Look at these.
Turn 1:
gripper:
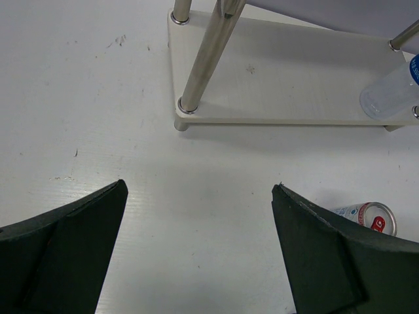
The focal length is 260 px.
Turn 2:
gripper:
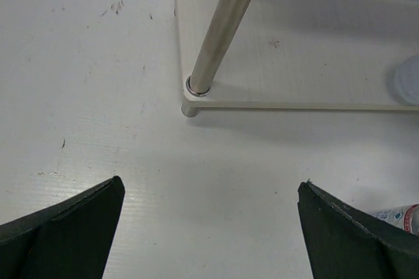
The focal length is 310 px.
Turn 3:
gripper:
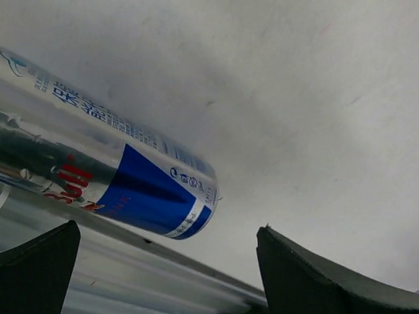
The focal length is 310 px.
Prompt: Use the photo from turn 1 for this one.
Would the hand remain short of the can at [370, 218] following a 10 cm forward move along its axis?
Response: no

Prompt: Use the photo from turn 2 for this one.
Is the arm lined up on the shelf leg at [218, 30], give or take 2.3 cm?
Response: yes

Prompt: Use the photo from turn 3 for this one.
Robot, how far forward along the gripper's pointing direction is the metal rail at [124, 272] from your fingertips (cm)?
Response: 3.7 cm

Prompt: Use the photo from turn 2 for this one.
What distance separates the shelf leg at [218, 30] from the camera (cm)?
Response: 26.2 cm

